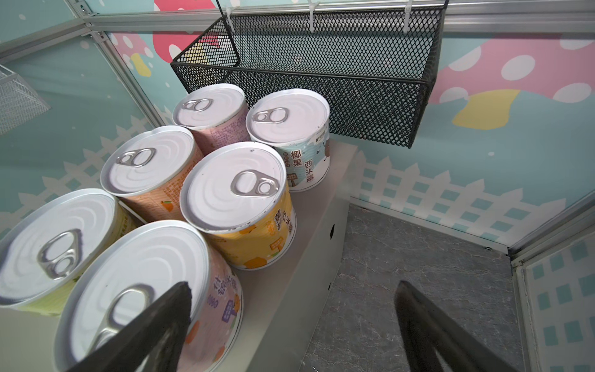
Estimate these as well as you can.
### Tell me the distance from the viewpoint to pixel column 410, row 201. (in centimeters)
54.9 centimeters or so.

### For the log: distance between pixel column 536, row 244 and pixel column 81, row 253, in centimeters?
I'd say 71.2 centimeters.

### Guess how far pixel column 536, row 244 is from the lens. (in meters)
I'd estimate 0.434 meters.

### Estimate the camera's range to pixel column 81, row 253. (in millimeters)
The camera is 125 millimeters from pixel column 81, row 253.

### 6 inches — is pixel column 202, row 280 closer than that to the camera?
yes

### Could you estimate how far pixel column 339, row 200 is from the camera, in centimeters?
Roughly 23.2 centimeters.

